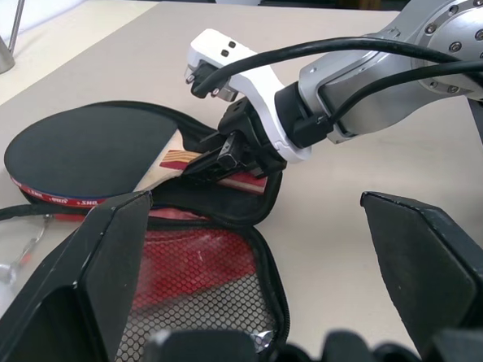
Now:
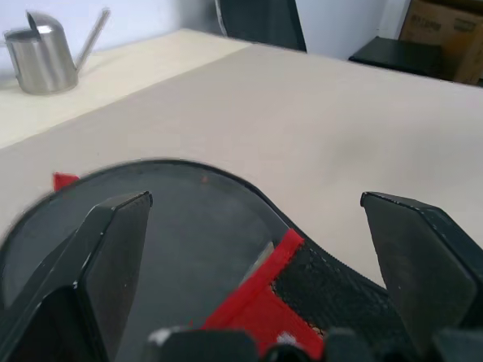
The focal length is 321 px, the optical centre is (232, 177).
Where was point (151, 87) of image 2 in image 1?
[80, 55]
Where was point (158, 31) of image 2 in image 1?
[72, 4]
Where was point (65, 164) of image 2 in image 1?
[31, 120]
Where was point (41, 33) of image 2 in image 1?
out of view
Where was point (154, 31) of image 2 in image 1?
[68, 4]
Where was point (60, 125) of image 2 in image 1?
[15, 96]
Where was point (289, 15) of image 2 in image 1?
out of view
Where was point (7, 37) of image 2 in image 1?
out of view
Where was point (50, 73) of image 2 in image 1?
out of view
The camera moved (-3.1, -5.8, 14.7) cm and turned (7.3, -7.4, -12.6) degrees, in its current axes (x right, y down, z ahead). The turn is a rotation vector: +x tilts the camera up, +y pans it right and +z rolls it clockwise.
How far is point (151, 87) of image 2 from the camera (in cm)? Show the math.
Match in image 1: (80, 55)
Lens distortion: small
Without the rotation = (80, 55) rotated by (-7.3, 7.4, 12.6) degrees = (156, 81)
Shift in y = 81 - 87 = -6 px, too small to triangulate
Depth ≈ 47.2 cm
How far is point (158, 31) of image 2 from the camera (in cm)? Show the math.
Match in image 1: (72, 4)
Lens distortion: too large to triangulate
Depth ≈ 74.3 cm
